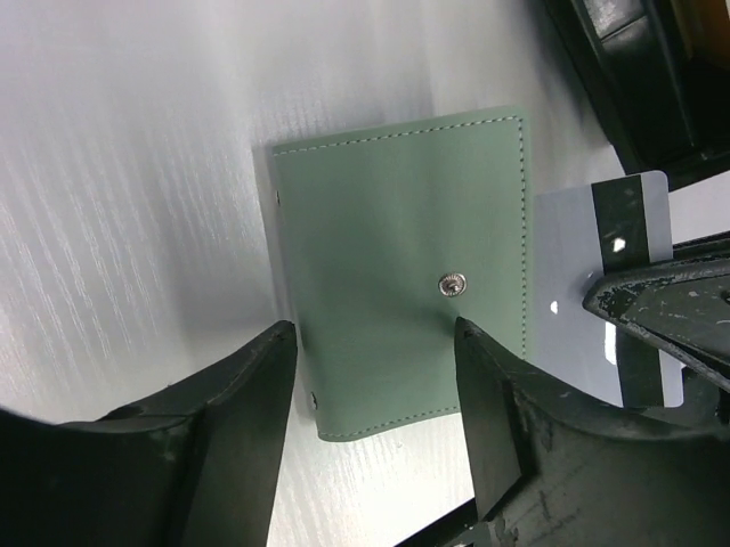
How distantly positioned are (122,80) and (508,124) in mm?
111

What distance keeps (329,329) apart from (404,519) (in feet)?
0.373

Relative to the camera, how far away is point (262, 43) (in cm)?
13.5

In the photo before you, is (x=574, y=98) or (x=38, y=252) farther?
(x=574, y=98)

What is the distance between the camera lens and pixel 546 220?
13.9 cm

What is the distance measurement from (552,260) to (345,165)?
0.237 ft

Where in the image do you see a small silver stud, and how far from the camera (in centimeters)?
[454, 284], 14.6 centimeters

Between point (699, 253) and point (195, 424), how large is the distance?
139mm

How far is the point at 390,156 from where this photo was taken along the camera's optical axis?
5.26 inches

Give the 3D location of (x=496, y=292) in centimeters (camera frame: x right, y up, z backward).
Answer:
(4.2, -0.6, -14.8)

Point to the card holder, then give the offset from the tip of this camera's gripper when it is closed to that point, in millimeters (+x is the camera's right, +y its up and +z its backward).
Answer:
(389, 251), offset (5, 26, 8)

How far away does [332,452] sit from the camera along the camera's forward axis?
17.7 cm

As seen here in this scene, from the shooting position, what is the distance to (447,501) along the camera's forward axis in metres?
0.215

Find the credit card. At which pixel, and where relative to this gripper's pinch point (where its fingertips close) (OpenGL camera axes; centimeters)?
(566, 274), offset (6.1, 1.9, 0.8)

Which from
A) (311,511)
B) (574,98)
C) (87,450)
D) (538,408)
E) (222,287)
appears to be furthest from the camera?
(574,98)

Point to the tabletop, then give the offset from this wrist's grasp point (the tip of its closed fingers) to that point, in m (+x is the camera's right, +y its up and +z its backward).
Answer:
(114,171), offset (-0.072, 0.048, 0.026)

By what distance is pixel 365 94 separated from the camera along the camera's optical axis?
15.5 centimetres

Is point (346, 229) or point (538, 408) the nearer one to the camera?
point (538, 408)

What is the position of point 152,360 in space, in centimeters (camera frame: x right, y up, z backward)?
(-6.8, -2.7, -13.7)

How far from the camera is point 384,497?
0.195 m

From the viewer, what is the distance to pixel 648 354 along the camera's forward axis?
5.63 inches
